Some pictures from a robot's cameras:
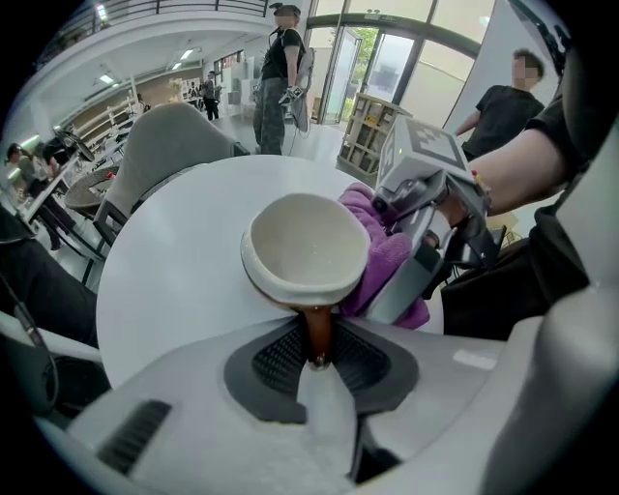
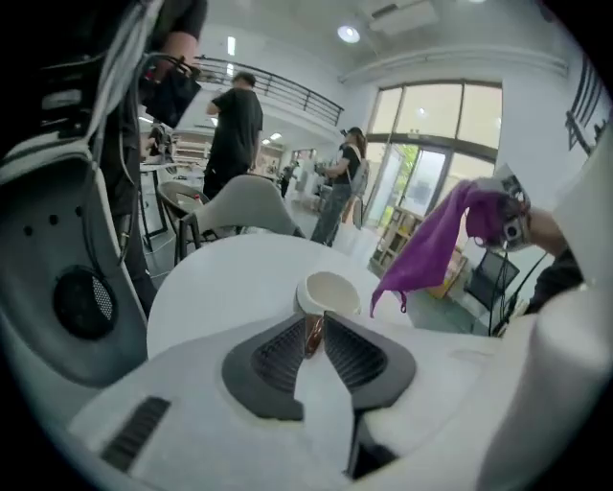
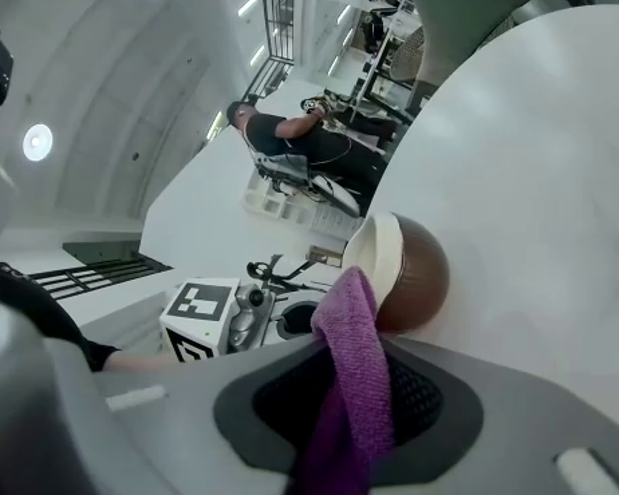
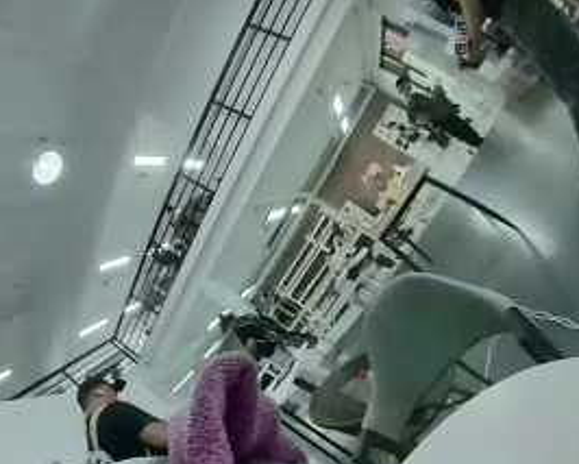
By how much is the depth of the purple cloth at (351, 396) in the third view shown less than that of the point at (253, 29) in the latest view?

440.0 cm

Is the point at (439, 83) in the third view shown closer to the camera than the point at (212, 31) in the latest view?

Yes

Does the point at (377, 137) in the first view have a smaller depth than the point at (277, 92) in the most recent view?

Yes

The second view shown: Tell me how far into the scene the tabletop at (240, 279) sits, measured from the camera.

About 27.2 cm

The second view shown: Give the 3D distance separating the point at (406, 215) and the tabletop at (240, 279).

About 269.1 cm

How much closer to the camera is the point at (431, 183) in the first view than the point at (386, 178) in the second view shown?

362.2 cm

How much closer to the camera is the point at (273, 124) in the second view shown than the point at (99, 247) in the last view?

190.0 cm

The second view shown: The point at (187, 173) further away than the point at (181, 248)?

Yes

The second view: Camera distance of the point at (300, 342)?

About 9.4 cm

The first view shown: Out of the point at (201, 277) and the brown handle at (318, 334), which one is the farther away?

The point at (201, 277)

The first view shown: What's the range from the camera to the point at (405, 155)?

About 9.6 cm

